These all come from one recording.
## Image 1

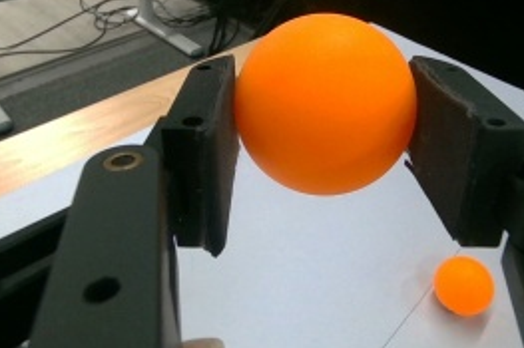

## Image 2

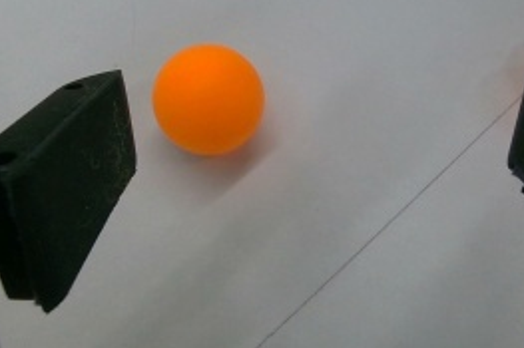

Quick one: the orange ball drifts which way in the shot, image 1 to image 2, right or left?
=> Left.
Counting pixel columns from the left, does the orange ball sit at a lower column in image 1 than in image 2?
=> No.
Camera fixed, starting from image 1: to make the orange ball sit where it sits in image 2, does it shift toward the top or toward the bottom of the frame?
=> Toward the top.
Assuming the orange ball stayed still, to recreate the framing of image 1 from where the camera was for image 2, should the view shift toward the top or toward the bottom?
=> Toward the top.
